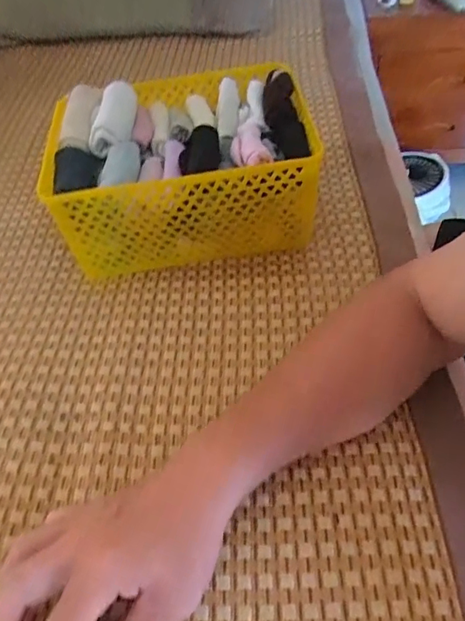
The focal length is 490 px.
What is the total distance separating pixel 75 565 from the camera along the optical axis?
295 mm

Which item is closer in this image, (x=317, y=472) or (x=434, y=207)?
(x=317, y=472)

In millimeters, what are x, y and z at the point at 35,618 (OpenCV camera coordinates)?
(-134, 210, 337)

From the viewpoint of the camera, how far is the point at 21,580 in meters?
0.307

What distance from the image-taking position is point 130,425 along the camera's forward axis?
421mm

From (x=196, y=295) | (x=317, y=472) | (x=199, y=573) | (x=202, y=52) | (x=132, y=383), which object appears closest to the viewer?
(x=199, y=573)

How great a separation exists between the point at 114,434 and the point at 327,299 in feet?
0.786

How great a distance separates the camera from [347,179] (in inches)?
23.42

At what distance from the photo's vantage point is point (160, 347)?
0.471m

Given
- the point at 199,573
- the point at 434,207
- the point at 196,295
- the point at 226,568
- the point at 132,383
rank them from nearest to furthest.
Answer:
the point at 199,573, the point at 226,568, the point at 132,383, the point at 196,295, the point at 434,207

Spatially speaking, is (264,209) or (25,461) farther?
(264,209)

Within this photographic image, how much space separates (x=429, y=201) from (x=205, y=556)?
1.025m

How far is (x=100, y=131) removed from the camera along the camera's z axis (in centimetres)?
50.0

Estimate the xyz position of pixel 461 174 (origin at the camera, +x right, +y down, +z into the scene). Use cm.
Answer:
(56.7, -33.6, 121.9)

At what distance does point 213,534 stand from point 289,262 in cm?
28.9

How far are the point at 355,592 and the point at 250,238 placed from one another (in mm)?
331

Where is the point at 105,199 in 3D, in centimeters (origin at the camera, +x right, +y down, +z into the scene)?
(-11.9, -10.4, 46.0)

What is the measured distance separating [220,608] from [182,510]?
0.071m

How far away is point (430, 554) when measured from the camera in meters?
0.348

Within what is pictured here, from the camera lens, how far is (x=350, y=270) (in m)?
0.512

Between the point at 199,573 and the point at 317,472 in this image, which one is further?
the point at 317,472

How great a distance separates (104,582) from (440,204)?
1.090m

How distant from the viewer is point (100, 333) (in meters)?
0.488
